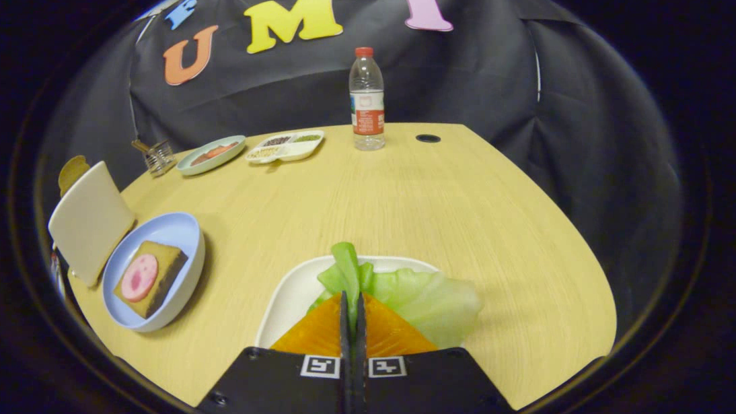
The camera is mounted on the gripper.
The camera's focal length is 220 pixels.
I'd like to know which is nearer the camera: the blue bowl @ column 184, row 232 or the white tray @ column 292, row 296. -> Should be the white tray.
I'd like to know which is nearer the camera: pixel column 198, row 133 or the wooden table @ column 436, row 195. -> Should be the wooden table @ column 436, row 195.
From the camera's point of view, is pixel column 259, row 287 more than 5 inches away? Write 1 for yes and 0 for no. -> 1
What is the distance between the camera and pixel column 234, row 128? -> Around 0.686 meters.
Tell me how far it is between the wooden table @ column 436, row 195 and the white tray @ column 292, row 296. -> It's about 0.221 meters.
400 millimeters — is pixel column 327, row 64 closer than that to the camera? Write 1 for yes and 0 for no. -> 0
